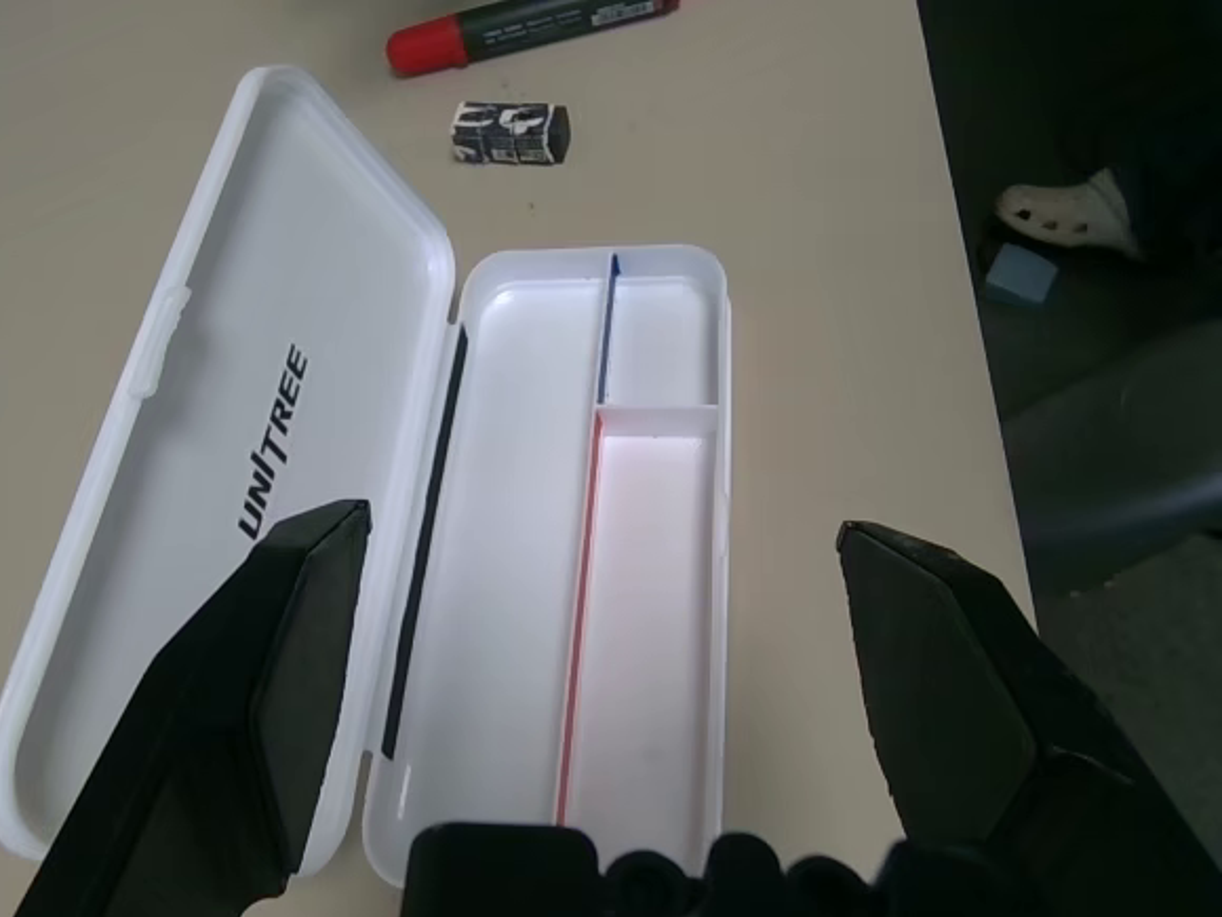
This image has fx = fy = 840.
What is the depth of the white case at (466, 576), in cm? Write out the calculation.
Real span ≈ 15.5 cm
Edges: (98, 439), (722, 672)
Apparent span = sqrt((722 - 98)^2 + (672 - 439)^2) = 666 px
Distance from the camera = focal length * real span / apparent span = 840 * 15.5 / 666 = 19.5 cm
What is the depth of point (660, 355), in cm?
26.4
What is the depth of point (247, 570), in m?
0.10
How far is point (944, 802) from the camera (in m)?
0.09
